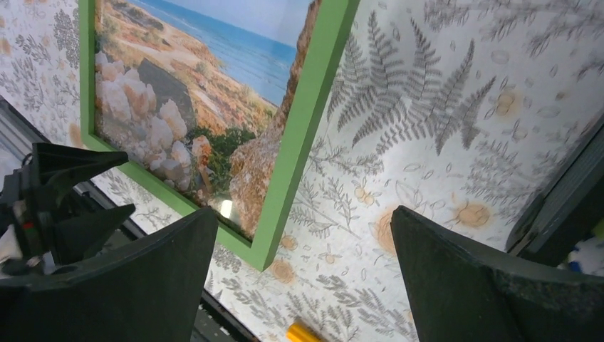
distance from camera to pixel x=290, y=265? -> 32.5 cm.
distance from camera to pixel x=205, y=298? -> 41.8 cm.
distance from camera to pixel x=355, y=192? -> 26.7 cm.
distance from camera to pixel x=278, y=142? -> 28.0 cm.
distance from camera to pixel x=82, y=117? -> 42.4 cm.
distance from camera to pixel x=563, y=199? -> 16.0 cm.
